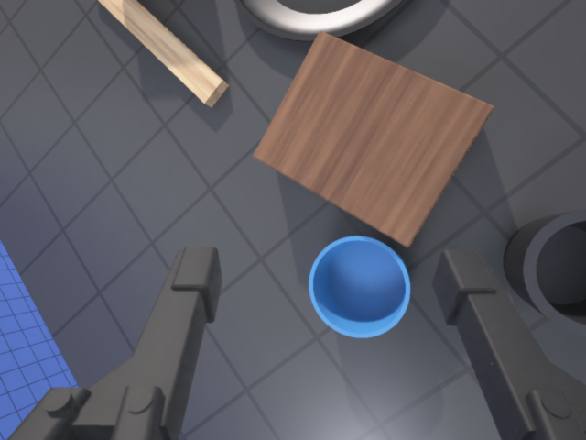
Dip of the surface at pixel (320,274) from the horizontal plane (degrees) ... 87 degrees
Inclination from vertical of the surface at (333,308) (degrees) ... 4 degrees
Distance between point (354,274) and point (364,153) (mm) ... 72 mm
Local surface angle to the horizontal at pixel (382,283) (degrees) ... 0 degrees
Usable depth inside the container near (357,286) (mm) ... 28 mm
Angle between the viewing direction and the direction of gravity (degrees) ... 19 degrees
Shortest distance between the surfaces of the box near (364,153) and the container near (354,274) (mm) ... 4 mm
